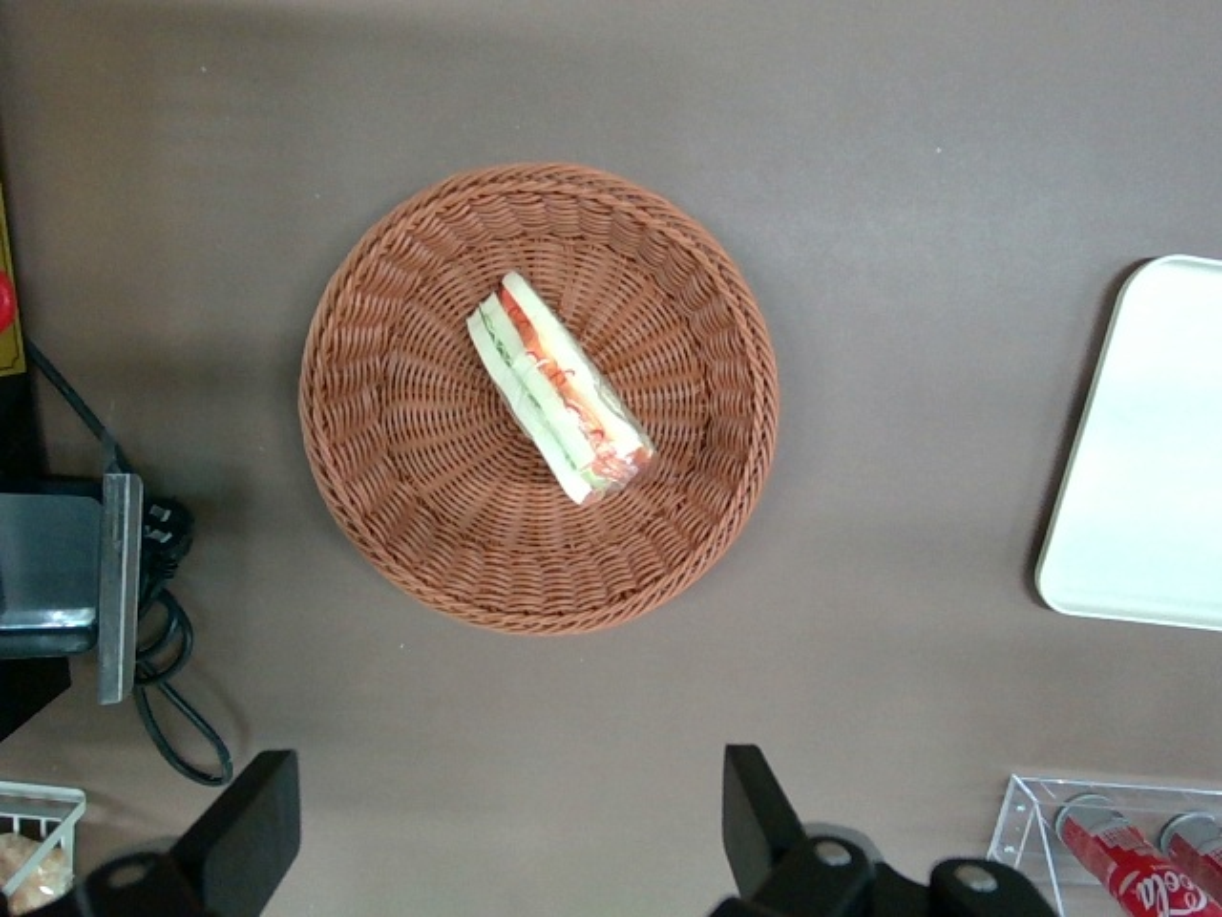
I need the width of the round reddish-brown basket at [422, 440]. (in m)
Around 0.294 m
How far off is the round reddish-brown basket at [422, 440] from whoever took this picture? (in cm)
Around 50.1 cm
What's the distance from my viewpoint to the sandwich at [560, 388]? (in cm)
Around 41.5 cm
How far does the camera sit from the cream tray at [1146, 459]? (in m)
Around 0.541 m
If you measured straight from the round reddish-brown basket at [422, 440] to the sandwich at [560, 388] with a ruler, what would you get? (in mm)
Around 134 mm
